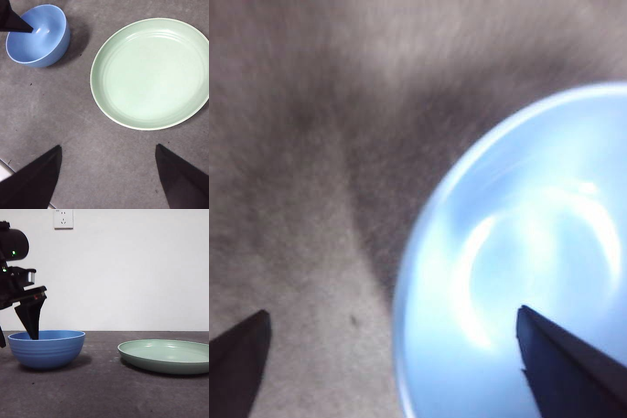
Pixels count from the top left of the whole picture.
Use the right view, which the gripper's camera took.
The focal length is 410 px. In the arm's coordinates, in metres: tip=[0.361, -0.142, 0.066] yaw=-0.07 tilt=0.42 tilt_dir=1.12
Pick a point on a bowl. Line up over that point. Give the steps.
Bowl: pixel (553, 238)
Going straight down, the gripper lands at: (398, 319)
Error right in the image ≈ 0.068 m
Error up in the image ≈ 0.024 m
Image right, in the arm's axes = (cos(yaw), sin(yaw)) = (cos(-0.07), sin(-0.07)) = (0.998, -0.070)
Image up, in the arm's axes = (-sin(yaw), cos(yaw)) = (0.070, 0.998)
Move = error right × image right + error up × image up = 0.068 × (0.998, -0.070) + 0.024 × (0.070, 0.998) = (0.070, 0.019) m
Target = tip + move = (0.361, -0.142) + (0.070, 0.019) = (0.431, -0.123) m
Length of the move = √(0.070² + 0.019²) = 0.073 m
Lined up already (within 0.02 m)? 0.073 ≥ 0.02, so no
